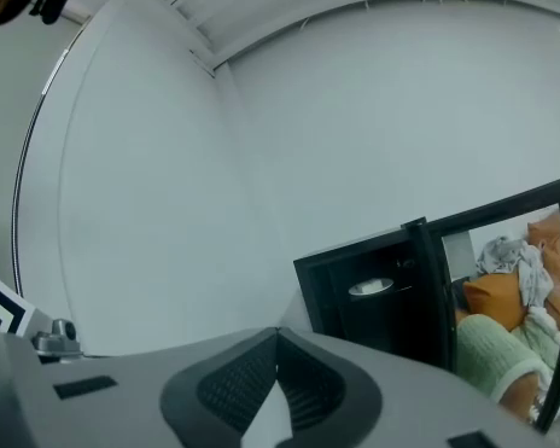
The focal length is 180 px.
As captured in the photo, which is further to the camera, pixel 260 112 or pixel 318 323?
pixel 260 112

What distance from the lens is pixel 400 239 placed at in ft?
1.391

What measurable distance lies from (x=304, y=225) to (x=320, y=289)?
1.638 feet

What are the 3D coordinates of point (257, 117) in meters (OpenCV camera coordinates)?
(-0.154, -0.734, 1.178)

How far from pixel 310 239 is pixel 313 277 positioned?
0.471 meters

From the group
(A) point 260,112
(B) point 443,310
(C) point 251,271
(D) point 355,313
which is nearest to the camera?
(B) point 443,310

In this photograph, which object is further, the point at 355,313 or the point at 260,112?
the point at 260,112

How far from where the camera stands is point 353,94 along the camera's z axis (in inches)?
36.77

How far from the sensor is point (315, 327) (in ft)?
1.630

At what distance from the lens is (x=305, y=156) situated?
3.379 feet

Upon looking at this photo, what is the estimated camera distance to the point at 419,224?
1.233 feet

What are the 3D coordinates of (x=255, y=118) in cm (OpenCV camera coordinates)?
(-17.1, -73.0, 118.5)

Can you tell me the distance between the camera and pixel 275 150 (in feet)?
3.629

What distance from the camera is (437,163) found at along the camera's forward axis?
74.8 cm

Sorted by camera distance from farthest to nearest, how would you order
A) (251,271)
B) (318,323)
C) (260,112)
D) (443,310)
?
(260,112) > (251,271) > (318,323) > (443,310)

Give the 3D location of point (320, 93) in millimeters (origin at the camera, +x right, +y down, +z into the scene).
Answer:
(247, -821, 1015)

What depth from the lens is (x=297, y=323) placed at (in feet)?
3.125

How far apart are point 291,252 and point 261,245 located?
0.616 feet

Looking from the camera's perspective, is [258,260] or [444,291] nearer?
[444,291]

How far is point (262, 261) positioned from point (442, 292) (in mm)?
875

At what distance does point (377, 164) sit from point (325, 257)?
67.5 cm

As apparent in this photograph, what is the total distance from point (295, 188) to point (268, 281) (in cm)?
56.0

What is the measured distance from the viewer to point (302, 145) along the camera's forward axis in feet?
3.416
